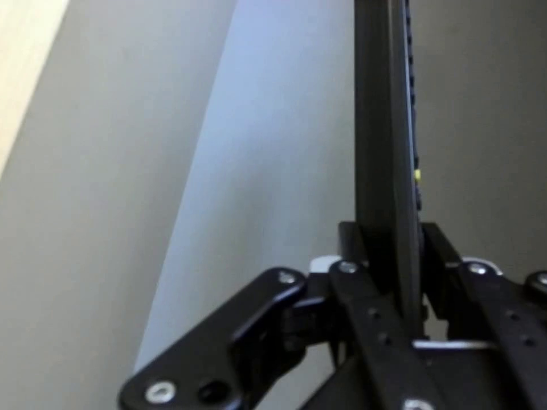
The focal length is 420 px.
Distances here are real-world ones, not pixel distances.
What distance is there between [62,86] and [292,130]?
0.649 ft

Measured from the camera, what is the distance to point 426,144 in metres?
0.33

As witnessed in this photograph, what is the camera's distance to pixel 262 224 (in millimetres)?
316

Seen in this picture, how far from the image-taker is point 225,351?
92mm

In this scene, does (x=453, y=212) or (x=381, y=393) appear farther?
(x=453, y=212)

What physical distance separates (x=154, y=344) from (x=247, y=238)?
9.7 centimetres

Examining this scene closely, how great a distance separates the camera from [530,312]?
0.09m

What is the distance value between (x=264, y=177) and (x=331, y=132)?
2.58 inches

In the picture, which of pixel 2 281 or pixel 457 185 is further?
pixel 457 185

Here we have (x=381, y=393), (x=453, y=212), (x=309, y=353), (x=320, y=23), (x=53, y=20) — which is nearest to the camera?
(x=381, y=393)

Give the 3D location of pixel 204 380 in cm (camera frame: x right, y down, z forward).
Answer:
(-1.4, 3.5, 8.5)

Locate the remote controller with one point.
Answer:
(379, 125)

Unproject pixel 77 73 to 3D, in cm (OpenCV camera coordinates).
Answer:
(-7.4, -5.0, 16.7)

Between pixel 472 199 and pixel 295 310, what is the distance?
0.26 meters

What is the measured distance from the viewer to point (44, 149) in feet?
0.51

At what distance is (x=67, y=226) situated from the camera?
0.19 metres

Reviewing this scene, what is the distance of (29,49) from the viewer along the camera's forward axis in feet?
0.47

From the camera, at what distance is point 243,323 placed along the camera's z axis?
10.0 centimetres
